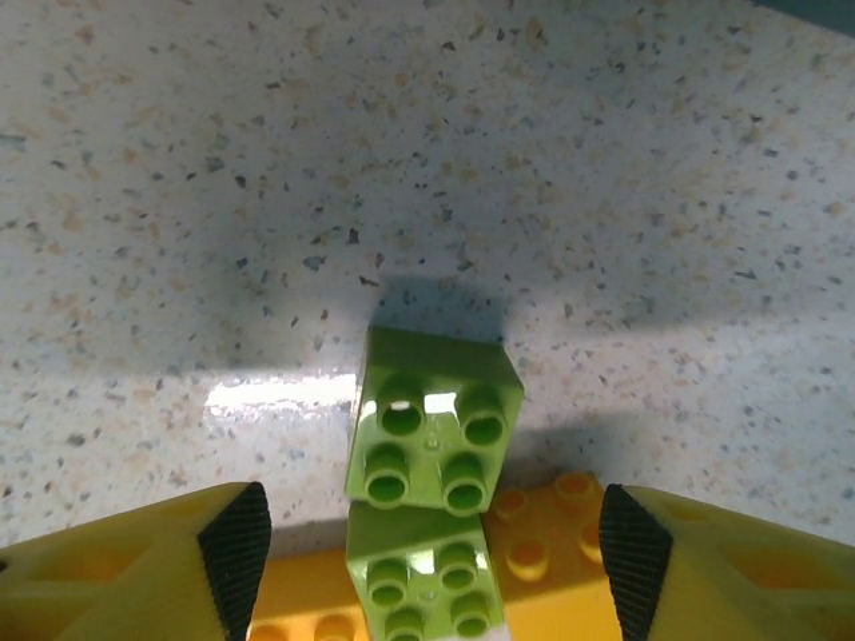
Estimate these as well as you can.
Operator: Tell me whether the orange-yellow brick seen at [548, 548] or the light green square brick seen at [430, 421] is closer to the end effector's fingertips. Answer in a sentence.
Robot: Among the orange-yellow brick seen at [548, 548] and the light green square brick seen at [430, 421], the end effector's fingertips are closer to the light green square brick.
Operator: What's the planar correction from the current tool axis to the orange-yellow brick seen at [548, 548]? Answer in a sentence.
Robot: The alignment correction needed for the orange-yellow brick seen at [548, 548] in the end effector's frame is 0.025 m right and 0.024 m down.
